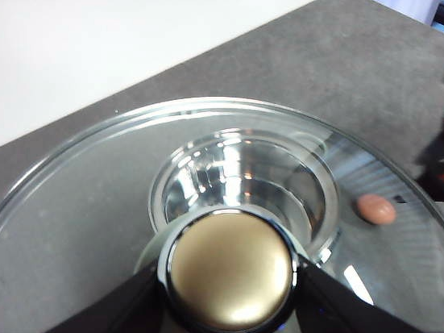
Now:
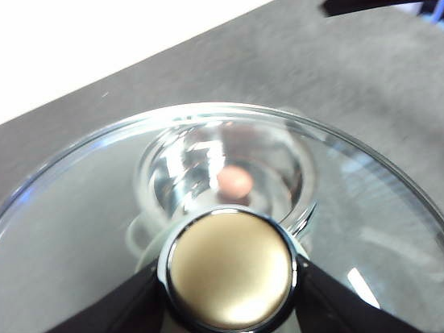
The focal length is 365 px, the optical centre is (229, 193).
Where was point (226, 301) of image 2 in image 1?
moved
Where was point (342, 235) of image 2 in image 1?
[364, 261]
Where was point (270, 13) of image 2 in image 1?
[284, 26]
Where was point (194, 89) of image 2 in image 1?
hidden
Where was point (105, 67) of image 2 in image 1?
[117, 83]
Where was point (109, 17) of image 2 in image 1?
[122, 33]
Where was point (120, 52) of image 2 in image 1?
[132, 67]
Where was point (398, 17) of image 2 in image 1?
[416, 30]
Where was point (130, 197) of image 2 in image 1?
[143, 219]
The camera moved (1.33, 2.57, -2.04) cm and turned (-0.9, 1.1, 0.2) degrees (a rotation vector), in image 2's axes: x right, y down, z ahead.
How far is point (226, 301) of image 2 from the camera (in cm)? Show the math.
In image 1: it moved, so can't triangulate
Estimated depth ≈ 9.9 cm
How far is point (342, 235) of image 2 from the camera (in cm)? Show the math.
In image 1: (364, 261)
Lens distortion: small
With the camera's turn undone = (364, 261) rotated by (0.9, -1.1, -0.2) degrees = (356, 254)
Parallax in y = 254 − 235 = 19 px
Pixels from centre = 254 − 193 = 61 px
Depth = (focal length × move down − pixels from centre × move ahead) ÷ parallax = (365 × 2.57 − 61 × (-2.04)) ÷ 19 = (938.05 − (-124.44)) ÷ 19 = 1062.49 ÷ 19 = 55.9 cm
